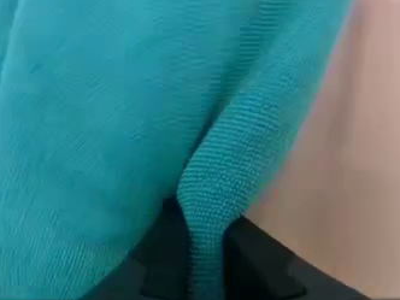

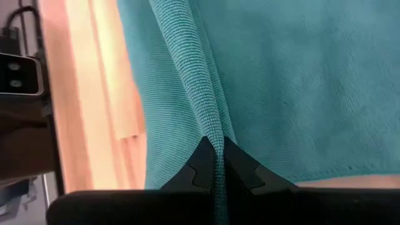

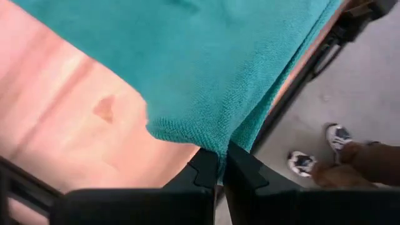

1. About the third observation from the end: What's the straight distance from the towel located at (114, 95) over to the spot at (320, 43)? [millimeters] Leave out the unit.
58
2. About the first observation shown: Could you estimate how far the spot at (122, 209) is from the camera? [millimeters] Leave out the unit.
108
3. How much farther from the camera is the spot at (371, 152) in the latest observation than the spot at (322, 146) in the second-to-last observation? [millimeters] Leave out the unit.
783
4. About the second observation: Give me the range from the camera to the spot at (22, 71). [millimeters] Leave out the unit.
216
